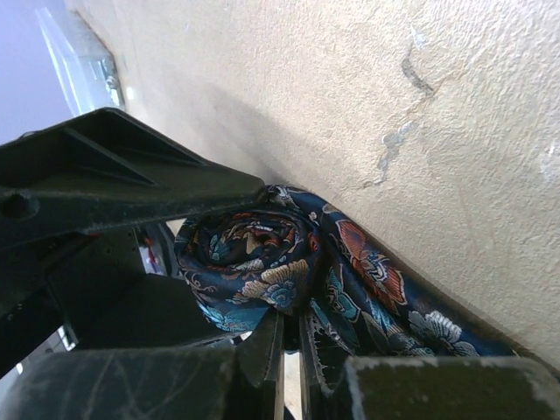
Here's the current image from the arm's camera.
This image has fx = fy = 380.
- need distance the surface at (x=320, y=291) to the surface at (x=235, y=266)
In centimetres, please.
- 3.2 centimetres
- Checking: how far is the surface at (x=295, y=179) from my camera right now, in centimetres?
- 15.9 centimetres
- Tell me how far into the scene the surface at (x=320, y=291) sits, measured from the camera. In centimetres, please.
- 13.6 centimetres
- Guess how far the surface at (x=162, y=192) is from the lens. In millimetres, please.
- 139 millimetres
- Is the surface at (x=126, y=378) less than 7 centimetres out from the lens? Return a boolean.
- true
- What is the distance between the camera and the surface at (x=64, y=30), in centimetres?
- 44.7 centimetres
